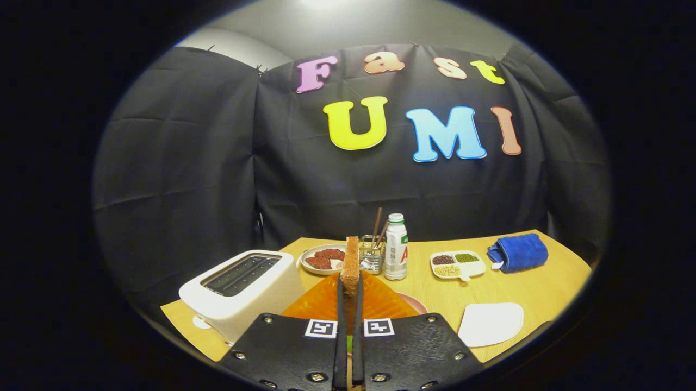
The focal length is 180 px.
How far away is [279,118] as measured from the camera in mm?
864

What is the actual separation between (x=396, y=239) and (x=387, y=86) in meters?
0.848

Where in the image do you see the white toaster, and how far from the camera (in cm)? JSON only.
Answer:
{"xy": [242, 290], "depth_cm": 17.8}

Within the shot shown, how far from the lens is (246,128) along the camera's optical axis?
0.839 metres

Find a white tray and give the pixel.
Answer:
(491, 324)

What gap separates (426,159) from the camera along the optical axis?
0.734m

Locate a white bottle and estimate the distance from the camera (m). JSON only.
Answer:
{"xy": [396, 247], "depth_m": 0.419}

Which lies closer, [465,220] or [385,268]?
[385,268]

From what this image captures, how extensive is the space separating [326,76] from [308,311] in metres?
1.158

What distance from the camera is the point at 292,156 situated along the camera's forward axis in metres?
0.877

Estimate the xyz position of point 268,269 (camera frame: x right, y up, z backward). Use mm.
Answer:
(-139, -125, -247)

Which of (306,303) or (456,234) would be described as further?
(456,234)

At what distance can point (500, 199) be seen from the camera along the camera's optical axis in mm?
660

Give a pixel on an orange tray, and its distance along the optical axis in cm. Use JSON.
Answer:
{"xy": [321, 304], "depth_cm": 8.9}

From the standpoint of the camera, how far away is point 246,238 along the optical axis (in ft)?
2.818

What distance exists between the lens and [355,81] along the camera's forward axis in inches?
29.56

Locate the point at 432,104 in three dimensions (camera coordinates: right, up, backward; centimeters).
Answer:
(37.9, 54.5, -67.7)

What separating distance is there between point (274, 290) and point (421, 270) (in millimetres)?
417

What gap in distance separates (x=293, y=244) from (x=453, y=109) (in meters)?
1.051

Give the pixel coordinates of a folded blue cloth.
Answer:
(517, 252)

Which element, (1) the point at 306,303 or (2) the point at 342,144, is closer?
(1) the point at 306,303

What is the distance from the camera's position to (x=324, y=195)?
0.870 meters
